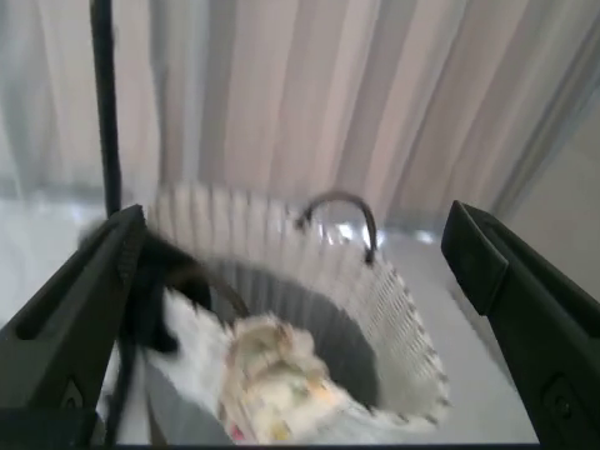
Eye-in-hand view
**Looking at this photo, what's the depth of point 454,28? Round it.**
approx. 111 cm

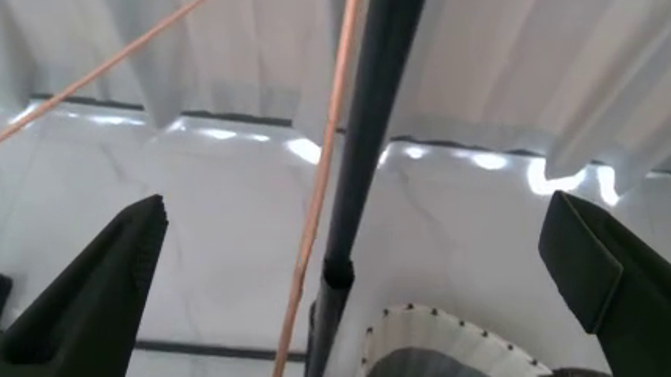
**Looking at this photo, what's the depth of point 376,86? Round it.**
approx. 26 cm

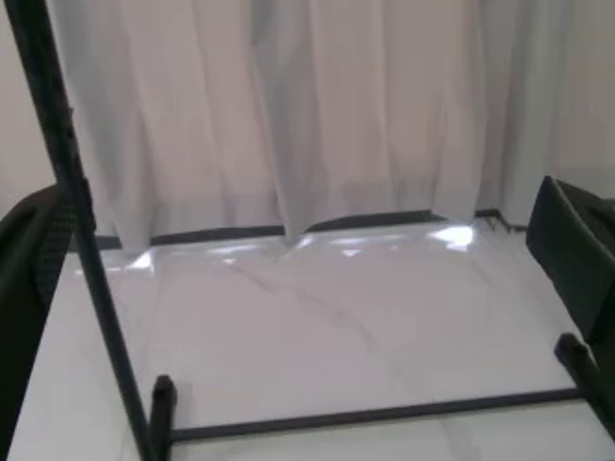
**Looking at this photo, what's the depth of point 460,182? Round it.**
approx. 144 cm

